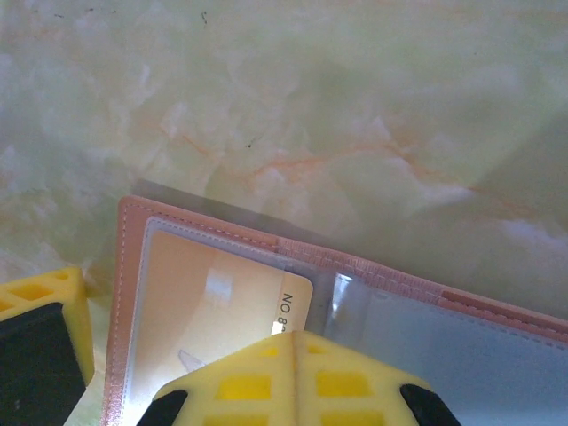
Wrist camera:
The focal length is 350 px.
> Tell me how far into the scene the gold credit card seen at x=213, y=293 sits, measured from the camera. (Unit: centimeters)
11
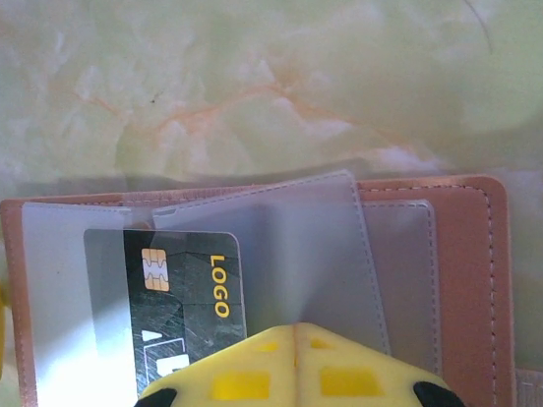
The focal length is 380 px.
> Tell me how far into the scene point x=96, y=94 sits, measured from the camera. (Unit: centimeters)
13
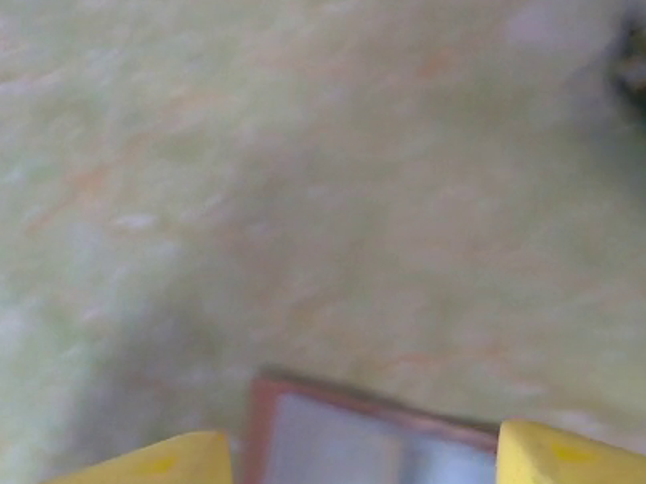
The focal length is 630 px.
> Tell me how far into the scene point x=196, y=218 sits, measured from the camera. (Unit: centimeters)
31
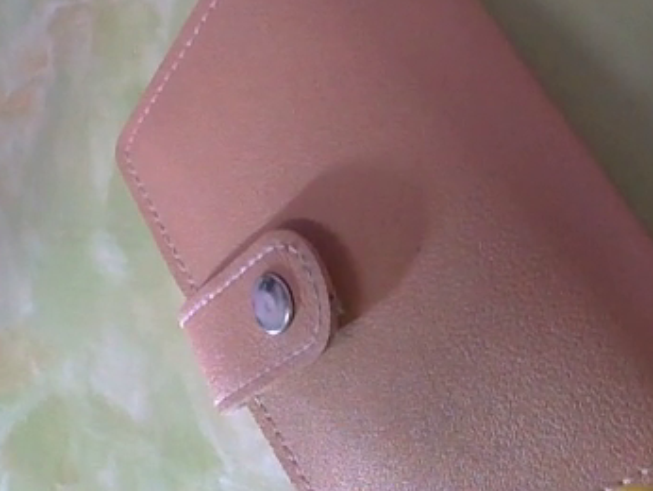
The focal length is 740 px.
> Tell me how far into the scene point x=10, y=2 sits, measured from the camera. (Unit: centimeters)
21
